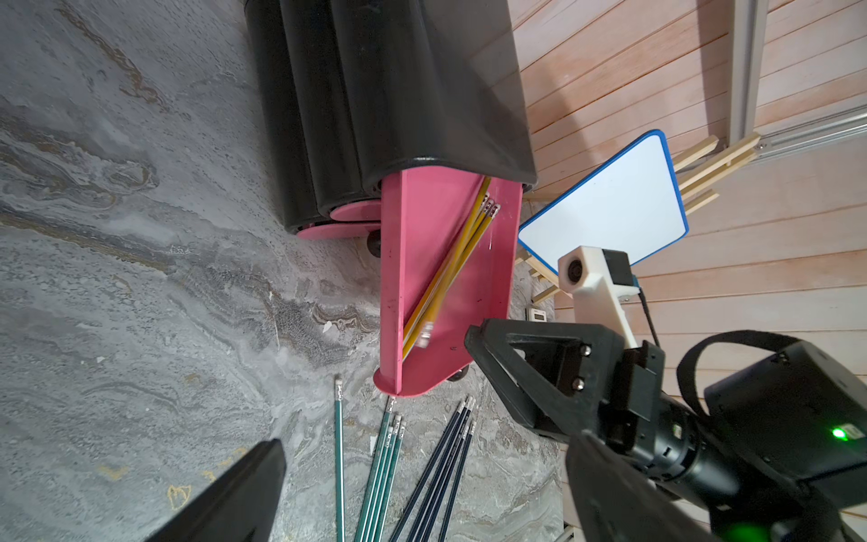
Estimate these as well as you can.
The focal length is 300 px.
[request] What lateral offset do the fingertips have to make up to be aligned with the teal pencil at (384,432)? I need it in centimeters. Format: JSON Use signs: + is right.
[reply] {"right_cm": -5}
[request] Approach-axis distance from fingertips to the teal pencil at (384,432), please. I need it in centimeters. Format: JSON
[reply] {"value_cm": 17}
